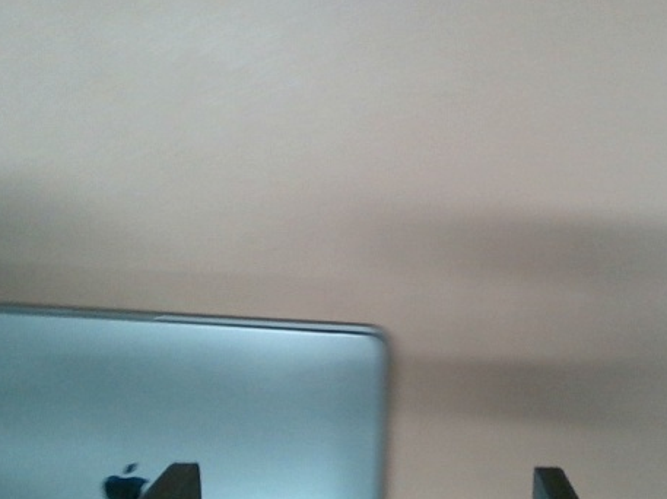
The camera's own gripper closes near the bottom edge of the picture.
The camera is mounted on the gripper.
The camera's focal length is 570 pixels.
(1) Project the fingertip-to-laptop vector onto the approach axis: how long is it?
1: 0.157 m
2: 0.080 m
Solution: 1: 0.157 m
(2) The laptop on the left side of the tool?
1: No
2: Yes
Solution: 2: Yes
